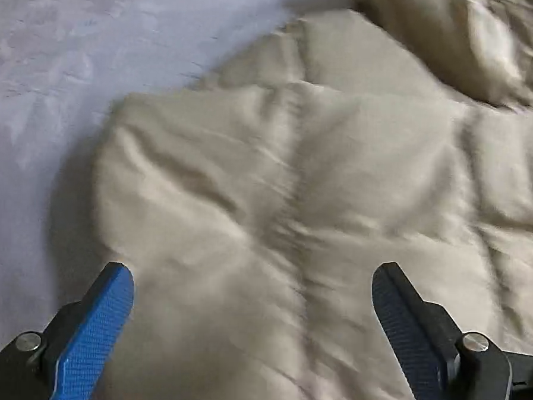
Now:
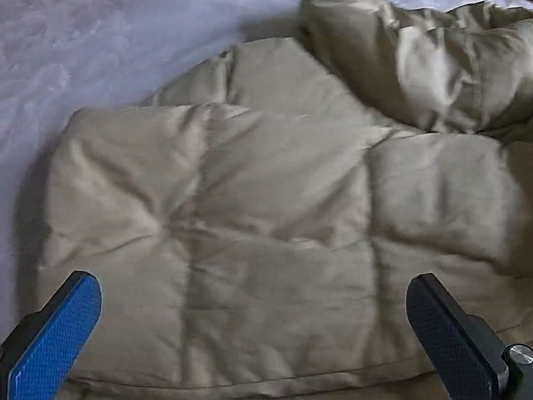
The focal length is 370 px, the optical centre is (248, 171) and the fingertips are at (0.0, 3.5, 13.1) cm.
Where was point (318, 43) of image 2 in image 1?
[386, 16]
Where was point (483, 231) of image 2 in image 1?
out of view
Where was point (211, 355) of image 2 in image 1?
[336, 380]
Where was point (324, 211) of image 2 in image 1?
[433, 201]
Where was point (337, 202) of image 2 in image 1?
[444, 190]
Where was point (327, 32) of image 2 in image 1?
[396, 4]
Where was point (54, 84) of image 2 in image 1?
[77, 75]
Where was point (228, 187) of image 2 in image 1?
[330, 183]
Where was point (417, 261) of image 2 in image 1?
[524, 246]
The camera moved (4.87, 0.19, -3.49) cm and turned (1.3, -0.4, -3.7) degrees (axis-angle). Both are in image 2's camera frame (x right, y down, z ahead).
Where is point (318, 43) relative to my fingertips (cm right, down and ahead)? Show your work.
Match in image 1: (386, 16)
Lens distortion: too large to triangulate
Estimated depth ≈ 25.9 cm
Right of the camera ≈ 5.2 cm
Down from the camera ≈ -9.5 cm
Offset = (right, down, depth) − fingertips = (5.2, -9.5, 25.9) − (0.0, 3.5, 13.1) = (5.2, -13.0, 12.8) cm
Would closing now pinch that exact spot? no
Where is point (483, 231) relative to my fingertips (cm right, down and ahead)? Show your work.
Match in image 1: out of view, so can't triangulate
Estimated depth ≈ 18.2 cm
Right of the camera ≈ 13.7 cm
Down from the camera ≈ 3.5 cm
Offset = (right, down, depth) − fingertips = (13.7, 3.5, 18.2) − (0.0, 3.5, 13.1) = (13.7, 0.0, 5.1) cm
Would closing now pinch that exact spot? no
